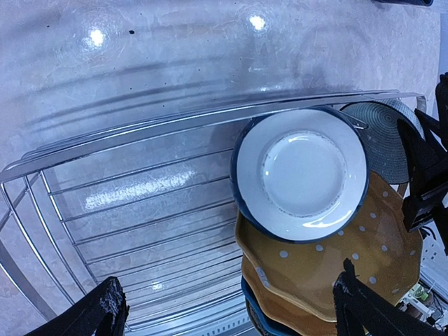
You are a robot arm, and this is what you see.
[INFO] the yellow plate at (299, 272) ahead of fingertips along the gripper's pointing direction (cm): 5.7
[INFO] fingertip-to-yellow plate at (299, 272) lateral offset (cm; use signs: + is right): +5.6
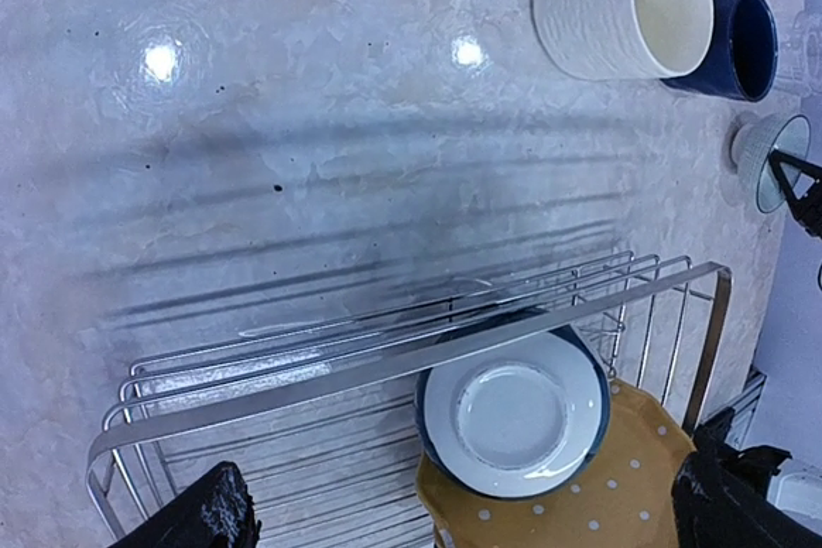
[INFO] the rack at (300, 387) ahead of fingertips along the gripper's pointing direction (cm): 8.0
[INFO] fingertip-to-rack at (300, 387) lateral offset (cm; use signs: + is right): -6.1
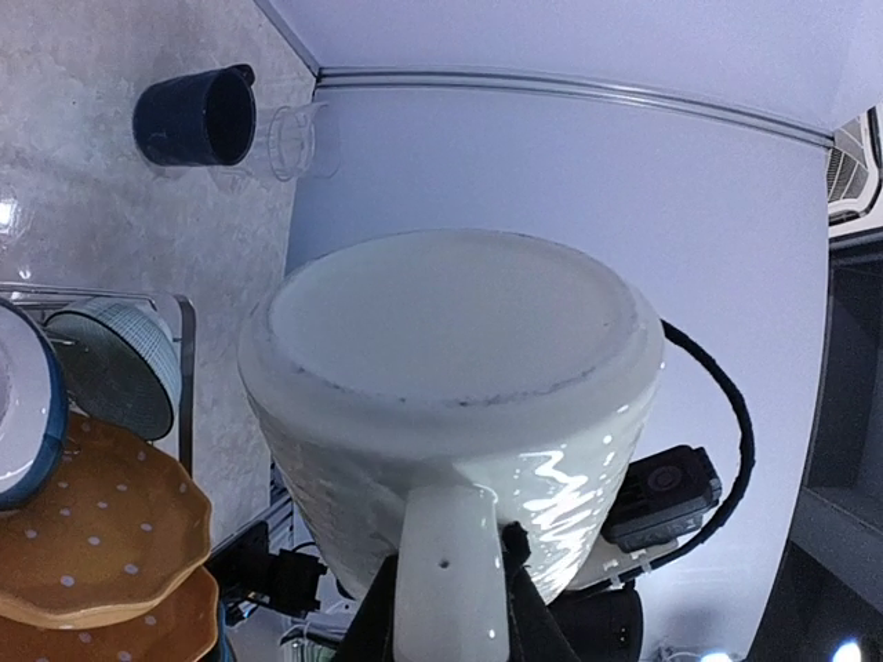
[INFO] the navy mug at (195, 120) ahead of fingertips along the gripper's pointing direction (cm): 31.4
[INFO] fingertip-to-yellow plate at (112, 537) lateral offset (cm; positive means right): -18.1
